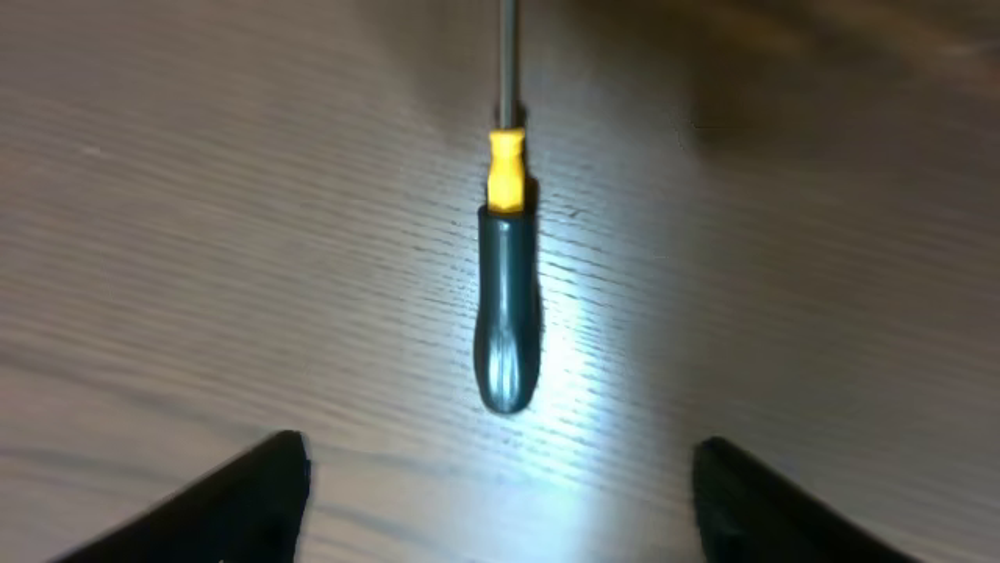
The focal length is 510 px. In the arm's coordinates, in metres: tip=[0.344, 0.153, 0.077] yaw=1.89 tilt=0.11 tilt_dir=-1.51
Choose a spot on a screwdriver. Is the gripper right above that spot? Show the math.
Screwdriver: at (508, 321)
Spot straight below the gripper: (526, 290)
Error right in the picture ≈ -0.006 m
Error up in the picture ≈ -0.011 m
Picture right, in the arm's axes = (cos(yaw), sin(yaw)) = (cos(1.89), sin(1.89)) = (-0.314, 0.949)
Picture up, in the arm's axes = (-sin(yaw), cos(yaw)) = (-0.949, -0.314)
Move = error right × picture right + error up × picture up = -0.006 × (-0.314, 0.949) + (-0.011) × (-0.949, -0.314) = (0.012, -0.002) m
Target = tip + move = (0.344, 0.153) + (0.012, -0.002) = (0.356, 0.151) m
Distance to move = √(0.012² + (-0.002)²) = 0.012 m
Lined up (within 0.02 m)? 0.012 < 0.02, so yes
